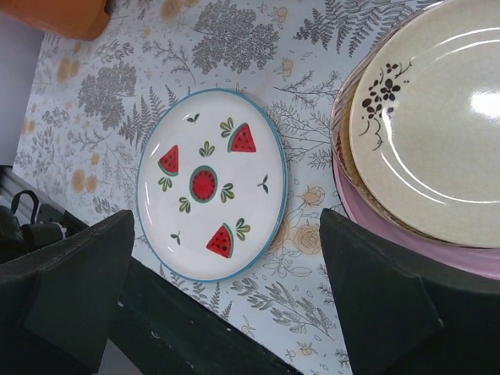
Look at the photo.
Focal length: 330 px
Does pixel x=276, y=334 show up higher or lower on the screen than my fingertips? Lower
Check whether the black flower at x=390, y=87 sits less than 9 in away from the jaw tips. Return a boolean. True
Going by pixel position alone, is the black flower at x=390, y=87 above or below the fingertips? Above
